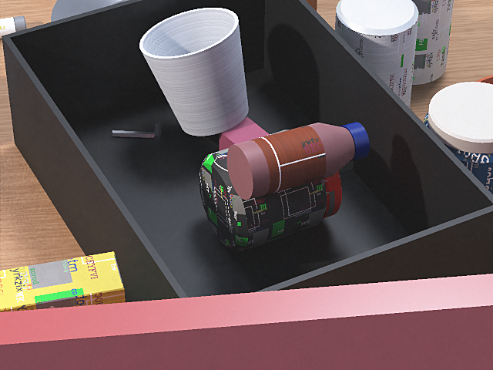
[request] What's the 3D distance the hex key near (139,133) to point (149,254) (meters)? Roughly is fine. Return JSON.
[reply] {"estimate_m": 0.3}
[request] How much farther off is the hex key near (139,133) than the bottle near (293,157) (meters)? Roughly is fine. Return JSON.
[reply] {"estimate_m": 0.2}
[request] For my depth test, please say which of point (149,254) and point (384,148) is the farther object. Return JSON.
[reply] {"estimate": "point (384,148)"}
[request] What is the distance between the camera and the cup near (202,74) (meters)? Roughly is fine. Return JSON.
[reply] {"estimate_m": 1.3}
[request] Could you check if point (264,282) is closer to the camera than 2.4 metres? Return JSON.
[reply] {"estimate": true}
